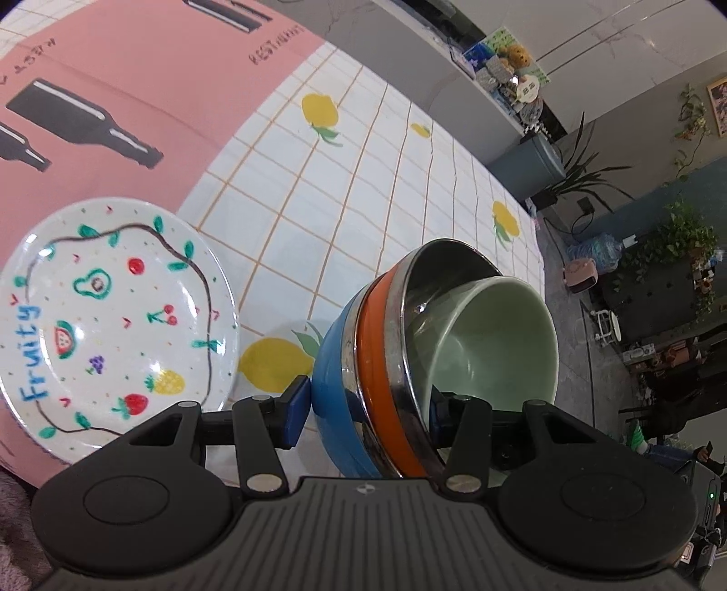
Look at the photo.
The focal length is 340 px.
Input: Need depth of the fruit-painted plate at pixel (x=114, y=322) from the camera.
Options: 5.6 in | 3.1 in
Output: 5.6 in
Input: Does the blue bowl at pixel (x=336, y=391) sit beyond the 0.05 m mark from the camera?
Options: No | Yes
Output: Yes
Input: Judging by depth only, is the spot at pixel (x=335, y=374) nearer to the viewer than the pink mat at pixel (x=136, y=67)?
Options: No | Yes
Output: Yes
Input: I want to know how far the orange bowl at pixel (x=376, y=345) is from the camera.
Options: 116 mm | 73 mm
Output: 116 mm
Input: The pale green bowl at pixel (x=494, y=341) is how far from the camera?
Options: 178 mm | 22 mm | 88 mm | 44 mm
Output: 178 mm
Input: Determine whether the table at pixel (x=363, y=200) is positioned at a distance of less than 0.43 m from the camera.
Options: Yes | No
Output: Yes
